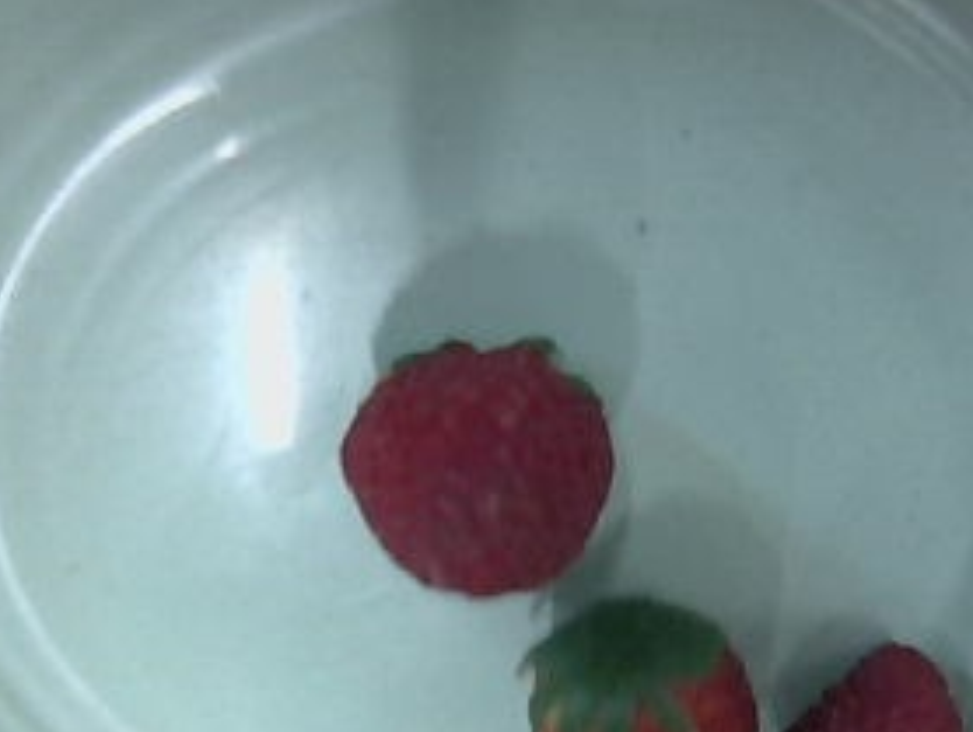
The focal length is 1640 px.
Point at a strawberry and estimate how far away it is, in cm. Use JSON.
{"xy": [477, 453], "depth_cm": 18.2}
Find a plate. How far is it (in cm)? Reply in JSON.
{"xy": [285, 68], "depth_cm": 17.4}
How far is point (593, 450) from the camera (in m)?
0.19
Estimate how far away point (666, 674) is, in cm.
21.2
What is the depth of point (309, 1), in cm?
16.8
